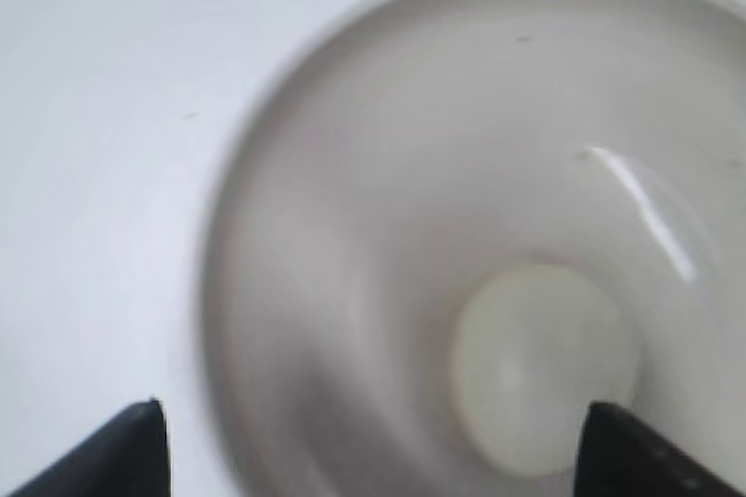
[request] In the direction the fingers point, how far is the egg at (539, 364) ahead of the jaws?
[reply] The egg at (539, 364): 99 millimeters.
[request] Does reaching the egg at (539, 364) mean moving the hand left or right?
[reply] Right, I think.
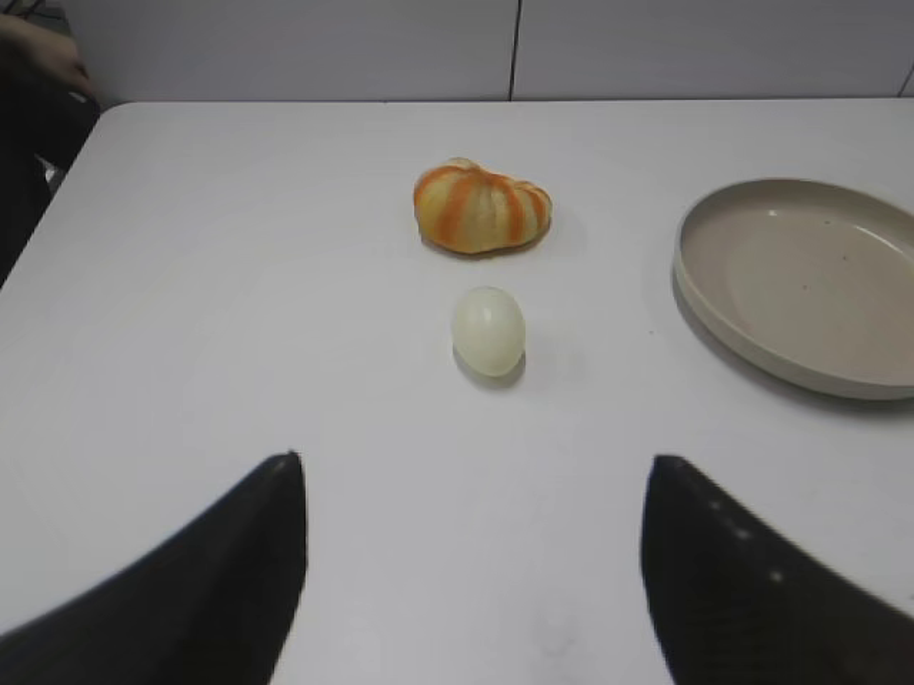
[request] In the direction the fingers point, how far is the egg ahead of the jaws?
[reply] The egg: 300 millimeters.
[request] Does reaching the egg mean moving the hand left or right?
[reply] Right, I think.
